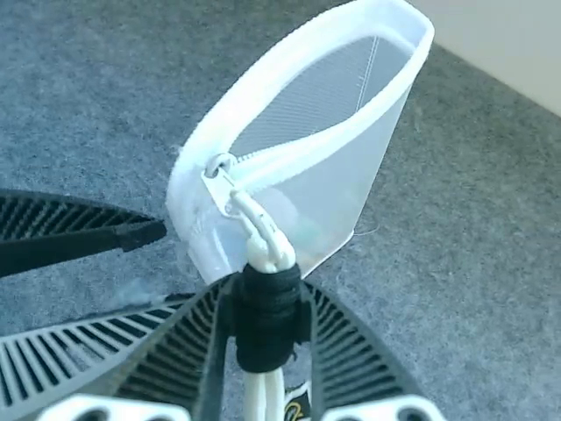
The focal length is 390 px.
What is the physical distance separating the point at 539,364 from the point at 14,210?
0.361m

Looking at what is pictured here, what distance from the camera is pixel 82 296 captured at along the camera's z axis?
0.304m

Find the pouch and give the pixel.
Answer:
[307, 149]

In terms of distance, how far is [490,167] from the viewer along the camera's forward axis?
0.388 m

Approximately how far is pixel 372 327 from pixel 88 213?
0.240m

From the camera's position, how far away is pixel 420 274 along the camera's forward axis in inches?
13.18

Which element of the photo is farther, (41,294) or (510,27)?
(510,27)

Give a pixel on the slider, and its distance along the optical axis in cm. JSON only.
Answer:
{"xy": [219, 171], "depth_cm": 13.2}

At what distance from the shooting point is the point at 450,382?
30.0cm

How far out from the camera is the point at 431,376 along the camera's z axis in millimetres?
300

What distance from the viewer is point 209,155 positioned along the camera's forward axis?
5.30 inches

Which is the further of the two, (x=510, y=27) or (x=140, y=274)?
(x=510, y=27)

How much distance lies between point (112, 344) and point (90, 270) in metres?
0.227

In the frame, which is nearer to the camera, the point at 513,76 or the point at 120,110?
the point at 120,110

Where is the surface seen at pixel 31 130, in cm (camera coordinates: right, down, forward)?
(-23.6, -7.3, 36.0)

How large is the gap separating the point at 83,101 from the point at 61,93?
0.023 meters

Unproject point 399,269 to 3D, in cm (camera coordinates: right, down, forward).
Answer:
(9.2, 5.0, 33.5)

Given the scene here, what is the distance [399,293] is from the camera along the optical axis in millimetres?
326

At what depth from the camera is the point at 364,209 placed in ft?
1.169
